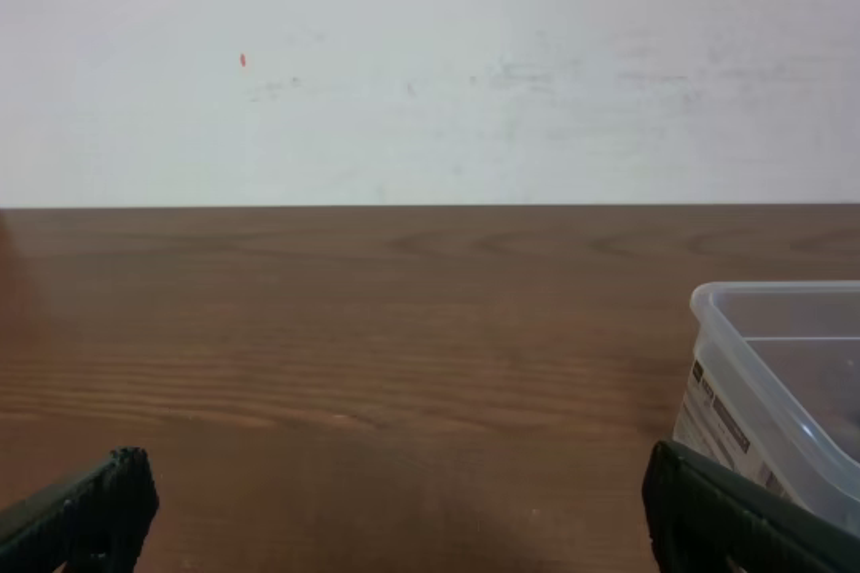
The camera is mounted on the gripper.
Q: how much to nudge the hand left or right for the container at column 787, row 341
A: 219 millimeters right.
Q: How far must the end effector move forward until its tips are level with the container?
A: 168 millimeters.
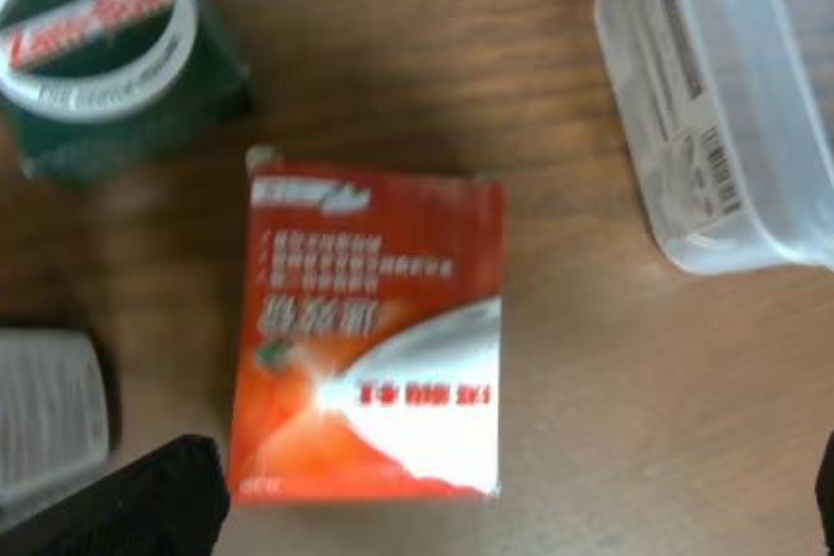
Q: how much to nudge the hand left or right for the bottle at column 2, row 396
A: 105 millimeters left.
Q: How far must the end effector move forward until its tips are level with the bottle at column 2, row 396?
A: 31 millimeters.
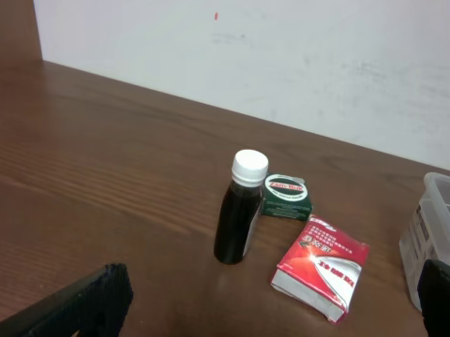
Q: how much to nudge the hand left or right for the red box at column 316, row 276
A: 43 millimeters right.
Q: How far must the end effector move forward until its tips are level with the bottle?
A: 152 millimeters.
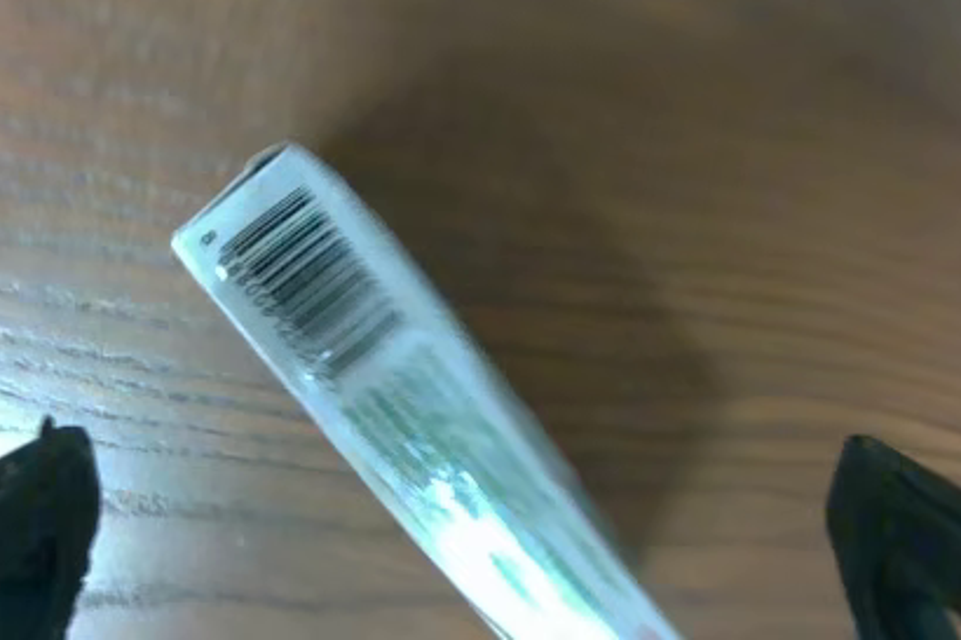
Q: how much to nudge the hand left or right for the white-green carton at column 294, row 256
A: 25 millimeters left.
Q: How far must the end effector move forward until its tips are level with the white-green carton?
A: 28 millimeters.
